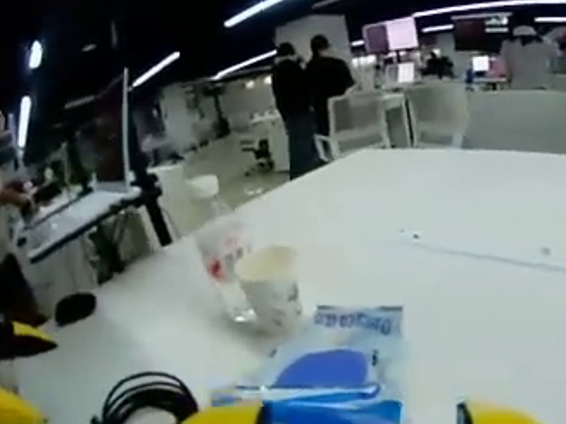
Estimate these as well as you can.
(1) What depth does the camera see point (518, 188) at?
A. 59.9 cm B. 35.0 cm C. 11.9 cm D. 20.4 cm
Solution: A. 59.9 cm
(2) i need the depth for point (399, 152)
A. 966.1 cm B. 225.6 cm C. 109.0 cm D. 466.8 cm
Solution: C. 109.0 cm
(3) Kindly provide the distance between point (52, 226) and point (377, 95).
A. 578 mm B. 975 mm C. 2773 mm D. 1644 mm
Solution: C. 2773 mm
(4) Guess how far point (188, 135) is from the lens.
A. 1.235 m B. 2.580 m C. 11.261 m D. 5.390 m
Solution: D. 5.390 m
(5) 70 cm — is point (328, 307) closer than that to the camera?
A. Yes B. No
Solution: A. Yes
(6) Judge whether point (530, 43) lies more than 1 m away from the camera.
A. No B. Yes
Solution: B. Yes
